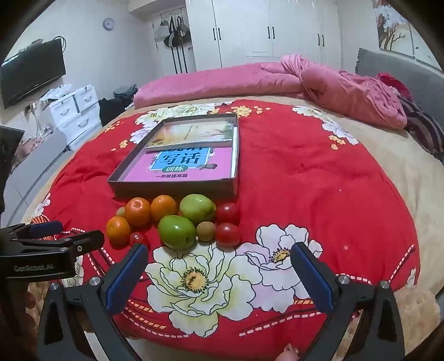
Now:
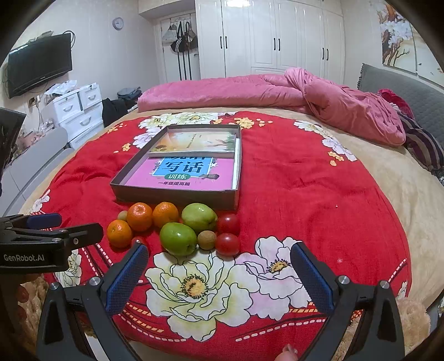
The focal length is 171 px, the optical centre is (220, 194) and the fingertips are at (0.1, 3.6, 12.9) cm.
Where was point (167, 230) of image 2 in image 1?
[165, 223]
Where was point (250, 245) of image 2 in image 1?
[251, 234]
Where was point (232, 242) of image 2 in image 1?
[232, 232]
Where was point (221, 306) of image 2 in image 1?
[223, 300]
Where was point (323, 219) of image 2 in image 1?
[326, 204]
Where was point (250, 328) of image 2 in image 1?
[254, 321]
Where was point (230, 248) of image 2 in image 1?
[230, 238]
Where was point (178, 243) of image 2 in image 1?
[176, 236]
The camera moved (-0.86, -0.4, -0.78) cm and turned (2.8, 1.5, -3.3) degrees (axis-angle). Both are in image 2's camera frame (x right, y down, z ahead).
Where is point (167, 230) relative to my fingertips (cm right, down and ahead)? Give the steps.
Same point in image 1: (165, 223)
Lens distortion: small
Corrected for the turn = (165, 223) rotated by (-2.8, -1.5, 3.3) degrees = (158, 229)
Shift in x = 158 - 167 = -9 px, too small to triangulate
Depth ≈ 20.1 cm
Right of the camera ≈ -6.5 cm
Down from the camera ≈ 4.5 cm
From the fingertips = (right, down, depth) - fingertips = (-6.5, 4.5, 20.1) - (0.1, 3.6, 12.9) = (-6.6, 0.9, 7.2) cm
Between the fingers? no
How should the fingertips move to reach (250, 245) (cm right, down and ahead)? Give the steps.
Same point in image 1: (251, 234)
Lens distortion: small
Corrected for the turn = (251, 234) rotated by (-2.8, -1.5, 3.3) degrees = (244, 244)
Shift in x = 244 - 250 = -6 px, too small to triangulate
Depth ≈ 20.4 cm
Right of the camera ≈ 3.8 cm
Down from the camera ≈ 6.3 cm
From the fingertips = (right, down, depth) - fingertips = (3.8, 6.3, 20.4) - (0.1, 3.6, 12.9) = (3.7, 2.7, 7.5) cm
Between the fingers? no
